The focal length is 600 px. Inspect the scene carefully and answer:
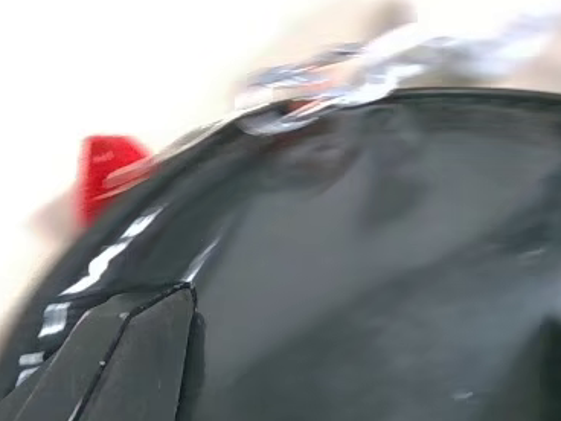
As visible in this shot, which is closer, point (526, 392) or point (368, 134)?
point (526, 392)

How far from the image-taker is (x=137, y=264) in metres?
0.12

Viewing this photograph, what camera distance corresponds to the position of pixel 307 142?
0.14 meters

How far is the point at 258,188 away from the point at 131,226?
27 mm

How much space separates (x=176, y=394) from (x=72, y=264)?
0.04 meters

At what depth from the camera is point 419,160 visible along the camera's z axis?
0.14 m

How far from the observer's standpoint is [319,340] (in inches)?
4.20

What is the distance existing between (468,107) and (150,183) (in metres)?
0.08

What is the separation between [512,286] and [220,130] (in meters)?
0.07

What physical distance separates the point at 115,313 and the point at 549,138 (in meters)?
0.11

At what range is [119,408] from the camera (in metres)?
0.07

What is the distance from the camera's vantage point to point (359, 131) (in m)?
0.14

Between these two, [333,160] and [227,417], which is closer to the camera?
[227,417]

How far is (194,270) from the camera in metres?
0.12

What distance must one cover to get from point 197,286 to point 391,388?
42 mm

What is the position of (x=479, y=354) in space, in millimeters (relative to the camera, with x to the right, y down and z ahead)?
(36, 26, 104)

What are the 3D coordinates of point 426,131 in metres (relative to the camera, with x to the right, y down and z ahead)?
(0.034, -0.018, 0.140)

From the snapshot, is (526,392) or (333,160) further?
(333,160)

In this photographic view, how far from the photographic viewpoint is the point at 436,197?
12.8 cm

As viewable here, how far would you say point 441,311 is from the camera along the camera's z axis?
0.358 feet

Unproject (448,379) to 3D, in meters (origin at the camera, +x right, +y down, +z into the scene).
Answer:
(0.029, 0.029, 0.101)
